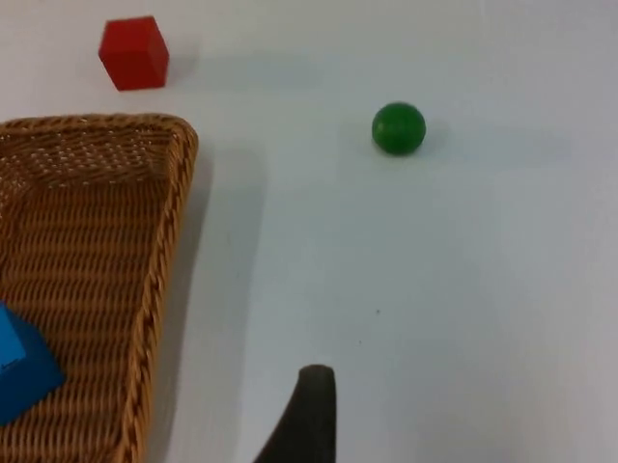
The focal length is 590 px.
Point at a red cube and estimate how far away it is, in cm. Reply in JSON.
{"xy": [133, 55], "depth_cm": 54.9}
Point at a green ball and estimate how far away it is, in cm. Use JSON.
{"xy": [398, 127], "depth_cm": 47.3}
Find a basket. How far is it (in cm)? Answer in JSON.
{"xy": [95, 185], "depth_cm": 50.6}
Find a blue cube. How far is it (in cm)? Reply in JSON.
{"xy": [31, 373], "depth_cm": 38.0}
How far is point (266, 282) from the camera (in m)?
0.451
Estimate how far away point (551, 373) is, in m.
0.388
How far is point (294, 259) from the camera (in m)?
0.459
